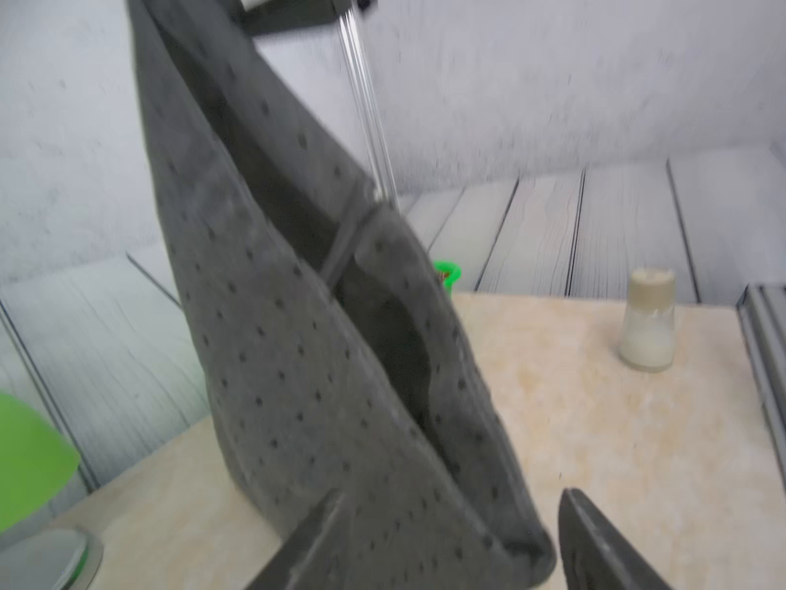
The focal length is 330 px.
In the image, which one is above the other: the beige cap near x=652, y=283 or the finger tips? the beige cap near x=652, y=283
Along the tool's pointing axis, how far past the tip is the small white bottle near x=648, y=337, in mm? about 283mm
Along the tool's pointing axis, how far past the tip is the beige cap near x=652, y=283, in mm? about 296mm
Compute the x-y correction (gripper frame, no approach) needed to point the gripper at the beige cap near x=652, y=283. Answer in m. 0.25m right and 0.06m down
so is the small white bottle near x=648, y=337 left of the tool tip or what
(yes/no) no
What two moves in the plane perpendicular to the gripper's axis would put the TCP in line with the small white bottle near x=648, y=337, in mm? 255mm right and 125mm down
